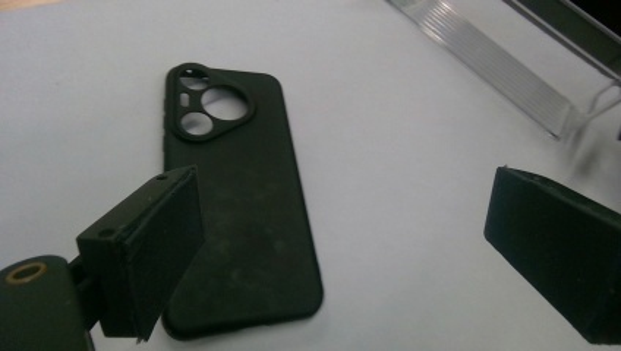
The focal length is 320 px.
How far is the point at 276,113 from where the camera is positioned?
0.215 metres

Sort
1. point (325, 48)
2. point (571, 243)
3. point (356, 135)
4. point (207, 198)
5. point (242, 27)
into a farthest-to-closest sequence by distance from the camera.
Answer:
point (325, 48)
point (242, 27)
point (356, 135)
point (207, 198)
point (571, 243)

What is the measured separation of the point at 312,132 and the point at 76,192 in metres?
0.144

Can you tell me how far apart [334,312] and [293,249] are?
0.041 m

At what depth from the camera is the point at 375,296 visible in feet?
0.599

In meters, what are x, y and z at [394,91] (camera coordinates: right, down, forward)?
(0.075, -0.075, 0.284)

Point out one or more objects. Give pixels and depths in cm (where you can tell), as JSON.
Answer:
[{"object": "case", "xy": [242, 212], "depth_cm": 17.2}, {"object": "clear tray", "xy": [498, 62]}]

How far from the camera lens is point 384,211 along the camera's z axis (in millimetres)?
215

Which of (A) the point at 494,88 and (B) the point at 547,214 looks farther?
(A) the point at 494,88

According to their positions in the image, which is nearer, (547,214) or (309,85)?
(547,214)

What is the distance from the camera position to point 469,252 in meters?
0.219

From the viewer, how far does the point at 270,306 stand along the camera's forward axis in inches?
6.03

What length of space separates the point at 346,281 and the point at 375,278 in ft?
0.063

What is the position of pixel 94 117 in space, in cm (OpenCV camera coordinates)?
(-12.6, -3.4, 18.3)

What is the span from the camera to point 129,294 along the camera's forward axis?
6.1 cm

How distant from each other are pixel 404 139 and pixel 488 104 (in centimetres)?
13.0

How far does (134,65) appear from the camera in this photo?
0.211 m

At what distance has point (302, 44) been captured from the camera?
277 millimetres
